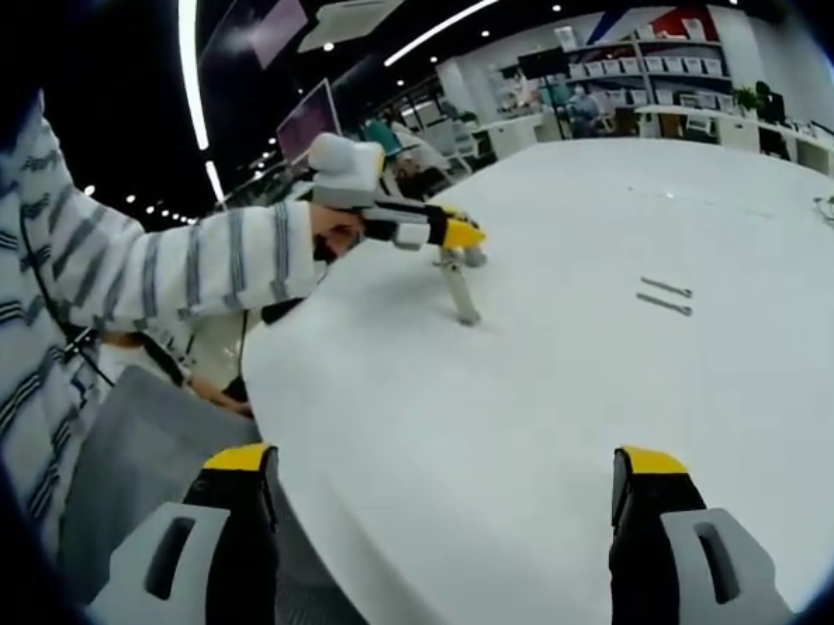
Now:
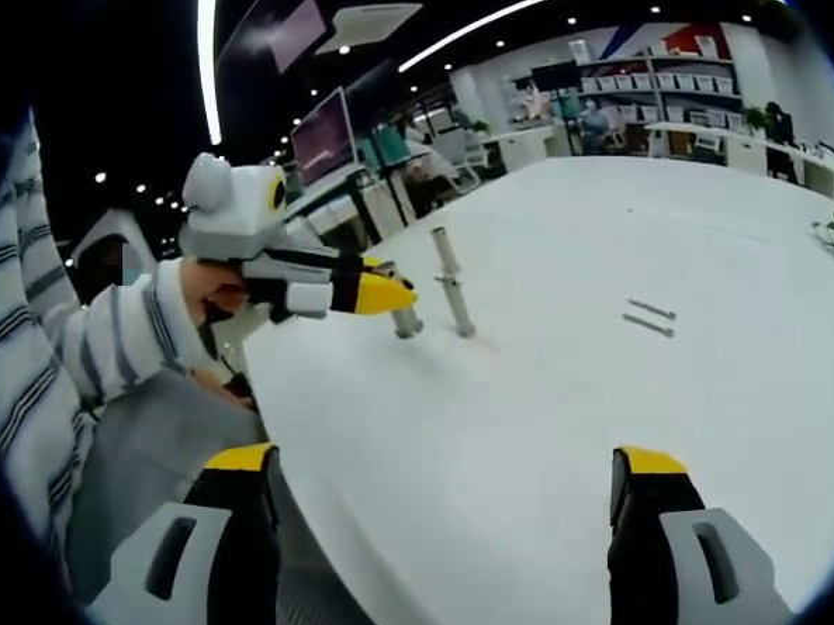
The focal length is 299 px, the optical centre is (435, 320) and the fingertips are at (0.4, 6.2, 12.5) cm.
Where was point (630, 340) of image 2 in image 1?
[643, 321]
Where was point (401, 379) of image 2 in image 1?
[405, 372]
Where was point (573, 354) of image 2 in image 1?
[586, 337]
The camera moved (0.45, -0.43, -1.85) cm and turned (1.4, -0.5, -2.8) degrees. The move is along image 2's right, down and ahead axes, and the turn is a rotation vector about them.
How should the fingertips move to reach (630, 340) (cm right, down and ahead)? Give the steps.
In image 1: (643, 321)
Lens distortion: too large to triangulate
Estimated depth: about 20.9 cm
Right of the camera: about 16.2 cm
Down from the camera: about 1.7 cm
Offset = (right, down, depth) - fingertips = (16.2, 1.7, 20.9) - (0.4, 6.2, 12.5) = (15.8, -4.5, 8.4) cm
Between the fingers? no
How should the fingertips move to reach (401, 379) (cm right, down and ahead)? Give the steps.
In image 1: (405, 372)
Lens distortion: small
Without the rotation = (405, 372) rotated by (-1.4, 0.5, 2.8) degrees = (405, 378)
Shift in x = 405 - 401 = 4 px, too small to triangulate
Estimated depth: about 26.9 cm
Right of the camera = (x - centre x) * depth / focal length = (401 - 435) * 26.9 / 299 = -3.1 cm
Down from the camera = (y - centre y) * depth / focal length = (379 - 320) * 26.9 / 299 = 5.3 cm
Offset = (right, down, depth) - fingertips = (-3.1, 5.3, 26.9) - (0.4, 6.2, 12.5) = (-3.5, -0.9, 14.4) cm
Between the fingers? no
